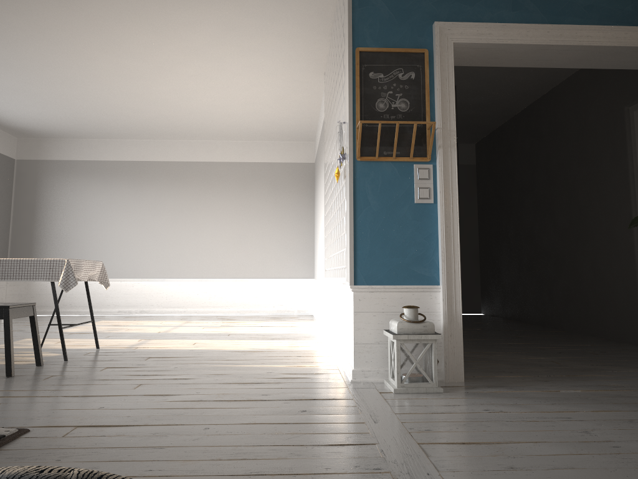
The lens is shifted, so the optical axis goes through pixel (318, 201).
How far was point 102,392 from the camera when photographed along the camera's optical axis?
312cm

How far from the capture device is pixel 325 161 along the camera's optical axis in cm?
618

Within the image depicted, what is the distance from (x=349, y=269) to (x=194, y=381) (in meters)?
1.20

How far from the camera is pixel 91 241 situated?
9362 millimetres

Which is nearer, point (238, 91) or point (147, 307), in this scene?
point (238, 91)

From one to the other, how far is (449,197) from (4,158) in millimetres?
8219

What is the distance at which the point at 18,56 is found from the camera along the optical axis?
596cm

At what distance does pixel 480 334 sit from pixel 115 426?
467cm

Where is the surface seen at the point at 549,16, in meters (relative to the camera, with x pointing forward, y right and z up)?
(3.83, 1.60, 1.29)

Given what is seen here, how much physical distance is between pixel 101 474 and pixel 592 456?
1.83 meters

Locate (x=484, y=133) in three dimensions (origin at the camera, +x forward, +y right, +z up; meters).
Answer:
(9.20, 2.76, 1.13)

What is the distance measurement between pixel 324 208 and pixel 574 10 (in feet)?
12.1

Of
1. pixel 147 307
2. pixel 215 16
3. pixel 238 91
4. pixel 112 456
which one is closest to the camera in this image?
pixel 112 456

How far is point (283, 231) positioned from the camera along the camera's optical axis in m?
9.55

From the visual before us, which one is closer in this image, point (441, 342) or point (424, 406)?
point (424, 406)

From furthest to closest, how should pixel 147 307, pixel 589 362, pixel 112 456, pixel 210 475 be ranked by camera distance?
1. pixel 147 307
2. pixel 589 362
3. pixel 112 456
4. pixel 210 475

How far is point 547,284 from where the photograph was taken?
7.07 metres

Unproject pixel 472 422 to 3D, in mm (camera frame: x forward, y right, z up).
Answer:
(2498, 696, -999)

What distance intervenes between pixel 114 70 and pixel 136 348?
10.6ft

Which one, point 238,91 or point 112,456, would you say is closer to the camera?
point 112,456

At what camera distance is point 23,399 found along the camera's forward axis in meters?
2.96

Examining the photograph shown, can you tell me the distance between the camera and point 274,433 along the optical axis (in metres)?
2.32

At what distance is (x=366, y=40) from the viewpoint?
12.3 feet
